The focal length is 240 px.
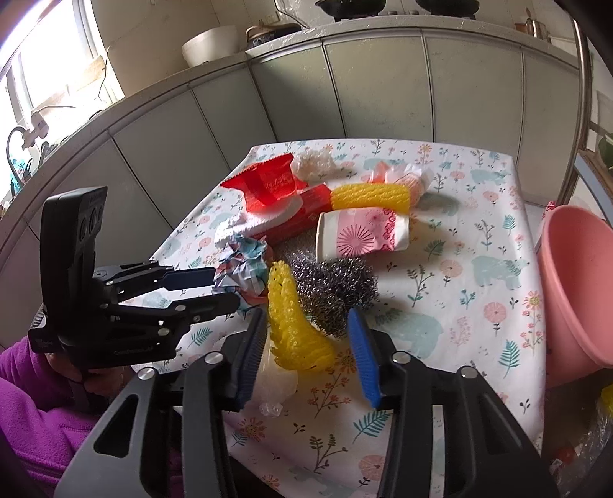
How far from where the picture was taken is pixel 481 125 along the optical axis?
0.628m

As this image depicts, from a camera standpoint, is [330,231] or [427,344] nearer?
[427,344]

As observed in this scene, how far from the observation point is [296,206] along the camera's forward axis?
0.235 m

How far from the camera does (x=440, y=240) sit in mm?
215

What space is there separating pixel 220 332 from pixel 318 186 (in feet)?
0.643

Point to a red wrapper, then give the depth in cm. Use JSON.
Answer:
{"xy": [269, 184], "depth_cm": 22.4}

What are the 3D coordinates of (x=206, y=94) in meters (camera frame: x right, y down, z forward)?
(-0.391, -0.617, 0.707)

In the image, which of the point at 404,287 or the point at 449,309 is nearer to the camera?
the point at 449,309

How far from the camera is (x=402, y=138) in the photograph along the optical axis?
2.827 feet

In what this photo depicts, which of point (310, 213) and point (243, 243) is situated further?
point (310, 213)

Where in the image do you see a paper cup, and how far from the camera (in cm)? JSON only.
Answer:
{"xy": [359, 233], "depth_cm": 20.4}

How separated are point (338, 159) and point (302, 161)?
0.079 meters

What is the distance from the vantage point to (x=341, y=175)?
337mm

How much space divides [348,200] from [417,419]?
7.89 inches

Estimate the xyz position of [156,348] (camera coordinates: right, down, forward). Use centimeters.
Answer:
(-9.0, 5.7, 11.2)

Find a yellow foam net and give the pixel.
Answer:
(295, 330)

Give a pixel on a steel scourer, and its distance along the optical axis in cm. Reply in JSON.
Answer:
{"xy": [333, 284], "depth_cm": 17.3}

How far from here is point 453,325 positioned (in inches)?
6.13

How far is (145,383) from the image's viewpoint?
0.187 ft

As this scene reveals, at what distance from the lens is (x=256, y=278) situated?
0.195 m

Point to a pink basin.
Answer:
(574, 284)

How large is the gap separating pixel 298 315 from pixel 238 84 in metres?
1.091
